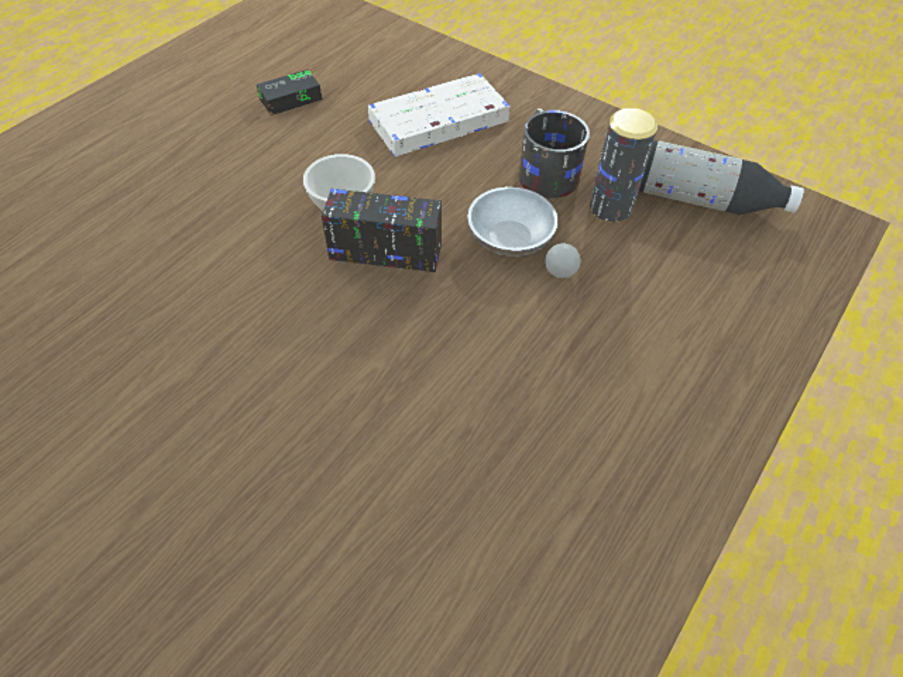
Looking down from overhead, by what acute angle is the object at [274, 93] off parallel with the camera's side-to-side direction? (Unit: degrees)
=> 30
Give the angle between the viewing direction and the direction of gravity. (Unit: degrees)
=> 36
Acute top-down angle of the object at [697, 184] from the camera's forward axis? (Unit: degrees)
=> 72
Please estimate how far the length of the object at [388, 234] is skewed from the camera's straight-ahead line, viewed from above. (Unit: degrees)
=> 83
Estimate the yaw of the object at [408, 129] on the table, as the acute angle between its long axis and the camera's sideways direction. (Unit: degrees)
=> 27
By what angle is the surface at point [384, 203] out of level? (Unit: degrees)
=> 0
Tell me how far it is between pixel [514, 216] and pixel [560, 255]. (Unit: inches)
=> 4.3
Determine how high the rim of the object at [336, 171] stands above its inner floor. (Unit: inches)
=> 1.7
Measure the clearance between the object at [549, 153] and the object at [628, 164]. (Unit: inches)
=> 1.1
